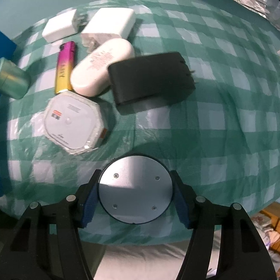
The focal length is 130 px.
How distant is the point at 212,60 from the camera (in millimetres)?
136

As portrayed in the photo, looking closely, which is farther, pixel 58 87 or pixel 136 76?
pixel 58 87

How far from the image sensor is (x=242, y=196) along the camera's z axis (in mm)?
135

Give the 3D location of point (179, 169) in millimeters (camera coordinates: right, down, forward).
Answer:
(41, 31, 134)

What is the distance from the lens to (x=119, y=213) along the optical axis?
0.098 meters

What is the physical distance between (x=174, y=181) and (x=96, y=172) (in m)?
0.064

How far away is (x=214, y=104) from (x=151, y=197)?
0.123 m

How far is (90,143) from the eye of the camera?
11.8 cm

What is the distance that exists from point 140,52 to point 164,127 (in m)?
0.095

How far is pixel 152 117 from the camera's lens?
0.134m

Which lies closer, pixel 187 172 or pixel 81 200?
pixel 81 200

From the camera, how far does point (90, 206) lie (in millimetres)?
77

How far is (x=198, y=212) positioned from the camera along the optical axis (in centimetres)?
6.7

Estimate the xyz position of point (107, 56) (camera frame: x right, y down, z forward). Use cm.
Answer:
(-3.1, -8.2, 10.9)

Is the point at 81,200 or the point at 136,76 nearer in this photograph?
the point at 81,200

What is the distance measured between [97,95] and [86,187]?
0.094 metres

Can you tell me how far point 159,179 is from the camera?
0.101m
